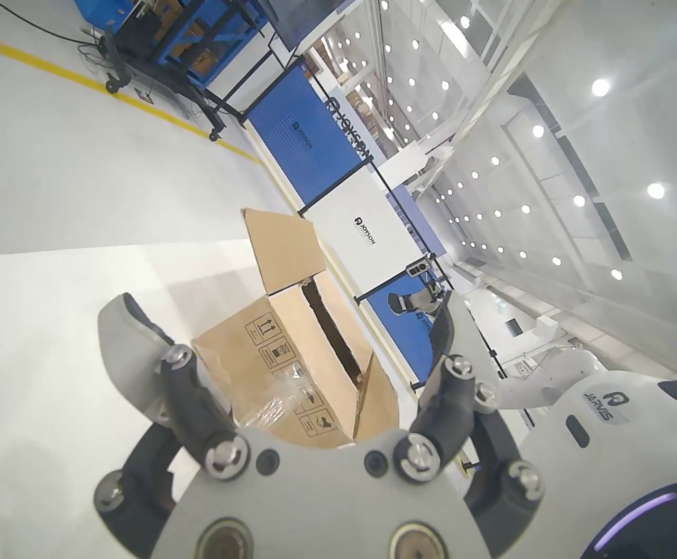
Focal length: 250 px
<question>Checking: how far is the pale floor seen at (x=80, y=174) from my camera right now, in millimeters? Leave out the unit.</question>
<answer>1041</answer>
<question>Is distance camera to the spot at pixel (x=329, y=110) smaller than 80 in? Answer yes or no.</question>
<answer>No.</answer>
